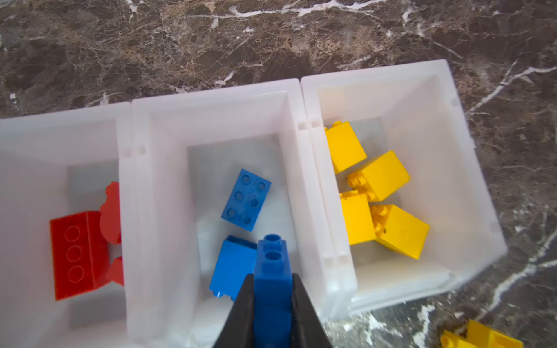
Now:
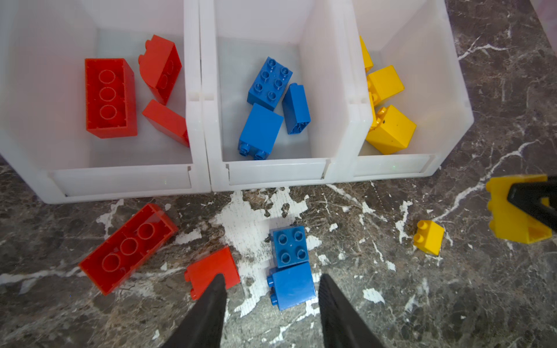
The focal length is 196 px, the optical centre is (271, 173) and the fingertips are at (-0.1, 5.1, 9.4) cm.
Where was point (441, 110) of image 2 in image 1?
[459, 223]
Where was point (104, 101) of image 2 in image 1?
[71, 262]
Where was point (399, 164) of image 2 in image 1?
[408, 289]
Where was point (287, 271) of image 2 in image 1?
out of view
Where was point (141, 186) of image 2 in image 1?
out of view
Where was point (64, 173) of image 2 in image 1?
out of view
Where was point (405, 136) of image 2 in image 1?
[415, 244]
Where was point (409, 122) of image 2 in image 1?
[419, 224]
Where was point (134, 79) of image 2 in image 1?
[100, 230]
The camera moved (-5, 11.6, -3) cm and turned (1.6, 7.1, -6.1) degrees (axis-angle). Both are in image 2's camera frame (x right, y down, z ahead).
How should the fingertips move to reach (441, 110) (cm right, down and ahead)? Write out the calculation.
Same point in image 1: (459, 223)
Lens distortion: small
Corrected for the turn = (459, 223) rotated by (-1.6, -7.1, 6.1) degrees = (413, 240)
Parallax in y = 240 - 110 = 130 px
Pixels from centre = 240 - 173 = 67 px
Depth = (focal length · move down - pixels from centre · move ahead) / parallax = (196 · 11.6 - 67 · (-3)) / 130 = (2273.6 - (-201)) / 130 = 2474.6 / 130 = 19.0 cm
Right of the camera ≈ 16.5 cm
Down from the camera ≈ -5.7 cm
From the fingertips = (right, down, depth) - fingertips = (16.5, -5.7, 19.0) - (-0.1, 5.1, 9.4) = (16.6, -10.8, 9.6) cm
Between the fingers? no
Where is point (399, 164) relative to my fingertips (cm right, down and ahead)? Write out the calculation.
Same point in image 1: (408, 289)
Lens distortion: small
Corrected for the turn = (408, 289) rotated by (-1.6, -7.1, 6.1) degrees = (364, 300)
Parallax in y = 300 - 164 = 136 px
Pixels from centre = 300 - 173 = 127 px
Depth = (focal length · move down - pixels from centre · move ahead) / parallax = (196 · 11.6 - 127 · (-3)) / 136 = (2273.6 - (-381)) / 136 = 2654.6 / 136 = 19.5 cm
Right of the camera = (x - centre x) · depth / focal length = (399 - 271) · 19.5 / 196 = 12.7 cm
Down from the camera = (y - centre y) · depth / focal length = (164 - 173) · 19.5 / 196 = -0.9 cm
From the fingertips = (right, down, depth) - fingertips = (12.7, -0.9, 19.5) - (-0.1, 5.1, 9.4) = (12.8, -6.0, 10.1) cm
Between the fingers? no
